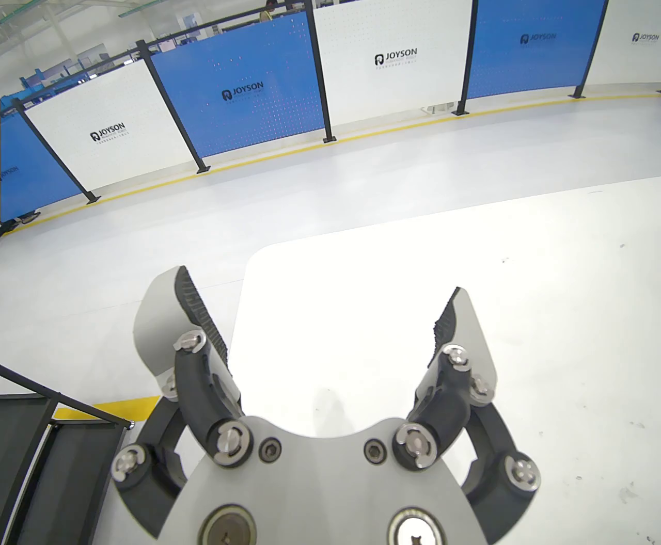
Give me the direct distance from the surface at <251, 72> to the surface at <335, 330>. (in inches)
103.5
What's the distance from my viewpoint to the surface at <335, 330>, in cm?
30.8
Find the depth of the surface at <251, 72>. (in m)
2.059
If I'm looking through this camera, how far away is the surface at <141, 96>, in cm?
204.3
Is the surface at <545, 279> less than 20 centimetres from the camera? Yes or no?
no
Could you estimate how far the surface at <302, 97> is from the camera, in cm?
225.0
